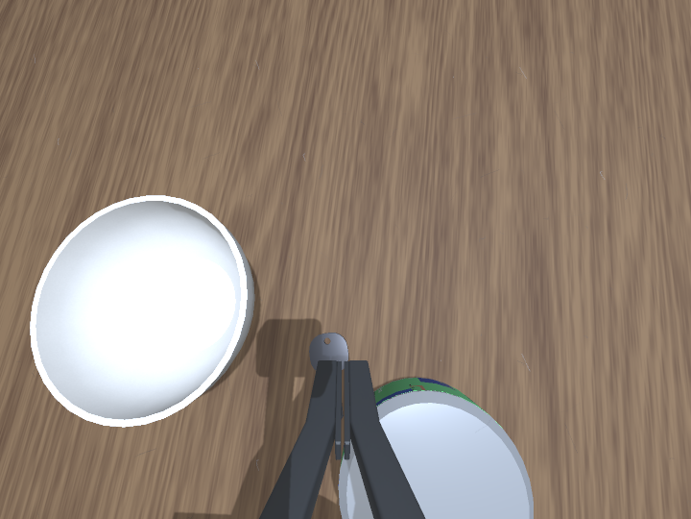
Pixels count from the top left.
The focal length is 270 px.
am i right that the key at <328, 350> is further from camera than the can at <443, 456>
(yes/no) yes
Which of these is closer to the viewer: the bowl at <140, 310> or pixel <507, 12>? the bowl at <140, 310>
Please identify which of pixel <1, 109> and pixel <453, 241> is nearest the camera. pixel <453, 241>
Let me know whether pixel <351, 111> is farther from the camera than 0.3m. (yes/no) no
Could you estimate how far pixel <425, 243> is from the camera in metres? 0.173m
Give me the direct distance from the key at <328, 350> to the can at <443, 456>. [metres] 0.076m
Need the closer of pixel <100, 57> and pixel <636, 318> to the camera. pixel <636, 318>
